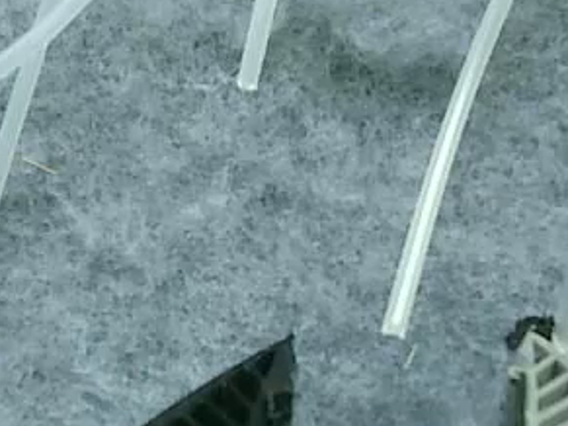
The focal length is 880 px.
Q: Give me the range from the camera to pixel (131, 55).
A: Its depth is about 14.5 centimetres.
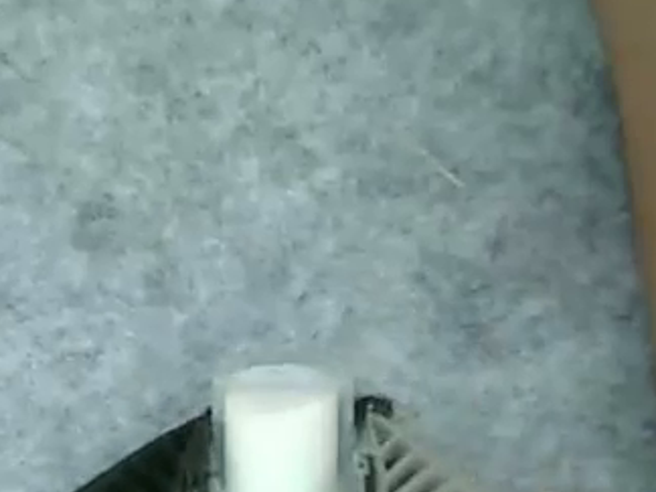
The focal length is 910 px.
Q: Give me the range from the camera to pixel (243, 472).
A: Its depth is about 11.7 centimetres.
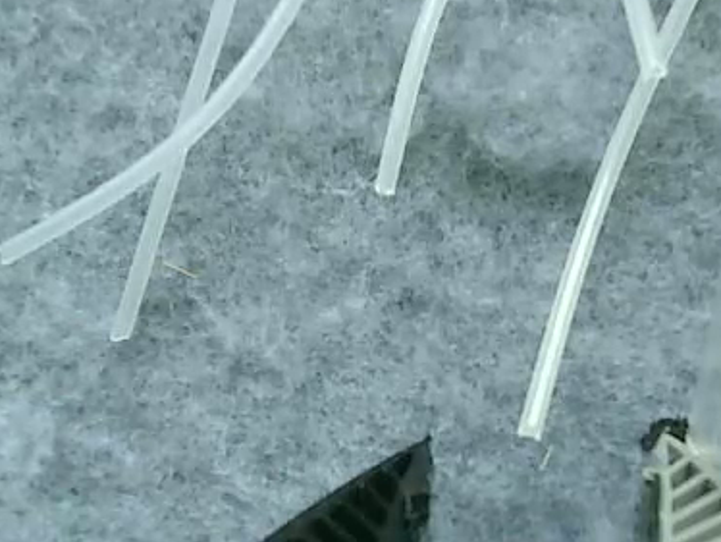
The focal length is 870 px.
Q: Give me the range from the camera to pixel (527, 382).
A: Its depth is about 13.2 centimetres.
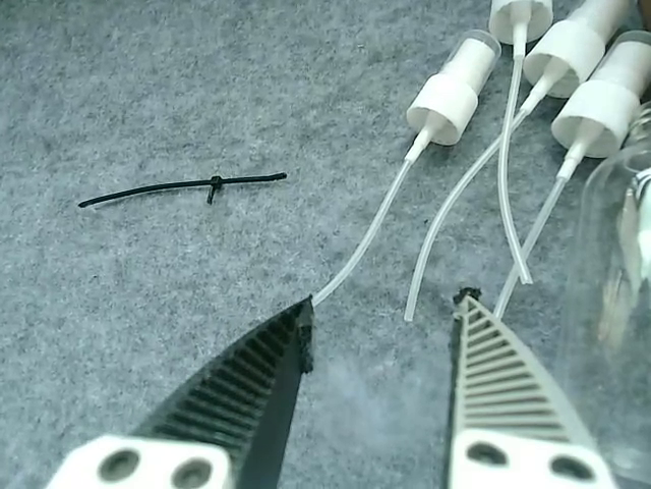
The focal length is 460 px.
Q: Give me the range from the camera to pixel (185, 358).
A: Its depth is about 19.6 centimetres.
